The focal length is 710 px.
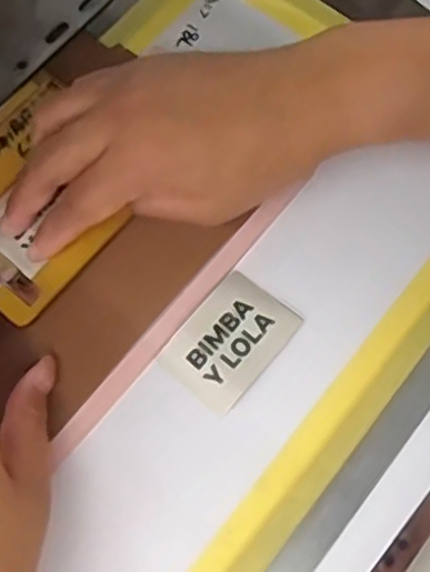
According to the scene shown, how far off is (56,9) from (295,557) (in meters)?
0.292

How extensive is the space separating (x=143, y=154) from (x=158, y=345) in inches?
3.50

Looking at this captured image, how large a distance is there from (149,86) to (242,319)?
0.366ft

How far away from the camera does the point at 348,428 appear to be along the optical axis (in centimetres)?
31.7

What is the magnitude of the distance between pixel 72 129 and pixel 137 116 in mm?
32

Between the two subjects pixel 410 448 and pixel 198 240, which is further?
pixel 410 448

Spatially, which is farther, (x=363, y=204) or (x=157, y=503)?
(x=363, y=204)

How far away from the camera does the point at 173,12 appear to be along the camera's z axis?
389 millimetres

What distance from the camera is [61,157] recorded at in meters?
0.310

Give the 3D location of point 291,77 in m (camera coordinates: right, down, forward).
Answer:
(0.032, -0.088, 0.292)

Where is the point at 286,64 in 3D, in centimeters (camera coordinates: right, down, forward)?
(3.0, -9.5, 29.6)

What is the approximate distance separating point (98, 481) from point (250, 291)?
4.14 inches

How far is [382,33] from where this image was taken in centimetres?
29.3

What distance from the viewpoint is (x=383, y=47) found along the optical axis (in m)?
0.287

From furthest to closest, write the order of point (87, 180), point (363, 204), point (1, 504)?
point (363, 204) > point (87, 180) > point (1, 504)

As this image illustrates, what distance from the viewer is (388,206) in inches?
13.47

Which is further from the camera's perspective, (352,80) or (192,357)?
(192,357)

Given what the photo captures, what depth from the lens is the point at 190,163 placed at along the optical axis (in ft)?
0.953

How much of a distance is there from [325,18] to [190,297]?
0.173 meters

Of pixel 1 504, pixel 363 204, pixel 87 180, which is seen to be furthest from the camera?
pixel 363 204

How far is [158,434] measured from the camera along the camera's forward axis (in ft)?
1.028

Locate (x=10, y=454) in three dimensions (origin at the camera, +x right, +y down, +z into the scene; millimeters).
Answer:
(-81, 67, 294)

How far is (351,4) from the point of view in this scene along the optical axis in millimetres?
379
